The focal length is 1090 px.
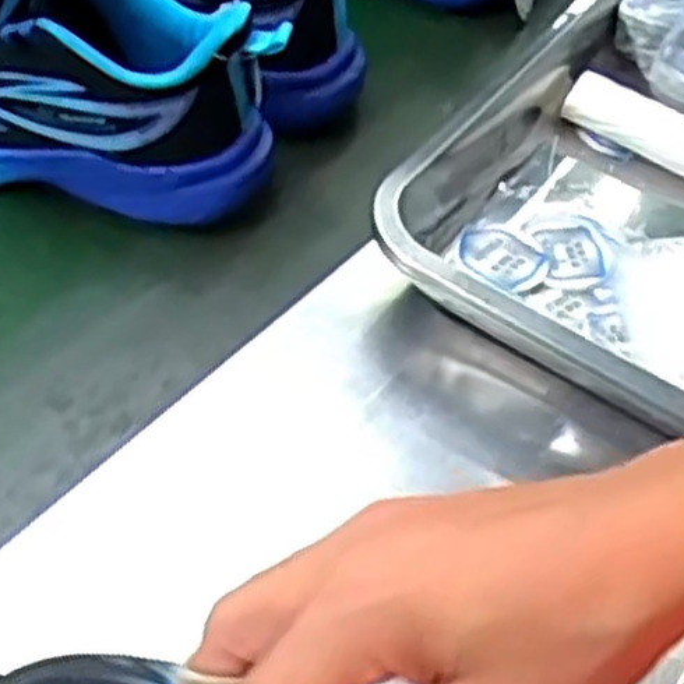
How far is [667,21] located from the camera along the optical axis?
60.5 centimetres

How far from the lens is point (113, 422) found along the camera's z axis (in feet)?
1.66

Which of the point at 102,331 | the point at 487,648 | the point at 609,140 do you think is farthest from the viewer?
the point at 609,140

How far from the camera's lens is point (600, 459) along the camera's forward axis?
0.49m

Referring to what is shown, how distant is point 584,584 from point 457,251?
0.32m

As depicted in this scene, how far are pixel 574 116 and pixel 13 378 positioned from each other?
1.058 ft

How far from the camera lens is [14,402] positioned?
0.52 metres

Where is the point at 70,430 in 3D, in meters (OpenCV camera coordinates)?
(-0.115, 0.037, 0.504)

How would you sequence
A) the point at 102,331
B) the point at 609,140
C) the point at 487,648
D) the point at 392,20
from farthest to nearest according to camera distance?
the point at 392,20 > the point at 609,140 > the point at 102,331 > the point at 487,648

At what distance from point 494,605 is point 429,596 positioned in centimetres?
1.4

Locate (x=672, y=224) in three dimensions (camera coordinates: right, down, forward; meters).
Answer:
(0.179, -0.064, 0.569)

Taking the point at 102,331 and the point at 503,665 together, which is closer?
the point at 503,665

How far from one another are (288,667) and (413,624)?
2.9cm

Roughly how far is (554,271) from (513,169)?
80 mm

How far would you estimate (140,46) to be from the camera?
58.3 cm

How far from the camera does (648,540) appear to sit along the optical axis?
0.25 metres

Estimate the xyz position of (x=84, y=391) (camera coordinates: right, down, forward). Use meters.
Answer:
(-0.113, 0.021, 0.520)

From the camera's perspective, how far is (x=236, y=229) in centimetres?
60.0

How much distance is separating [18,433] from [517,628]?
0.32 meters

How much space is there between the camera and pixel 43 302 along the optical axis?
1.802 feet

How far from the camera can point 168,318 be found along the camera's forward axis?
1.798 feet

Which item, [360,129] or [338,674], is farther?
[360,129]
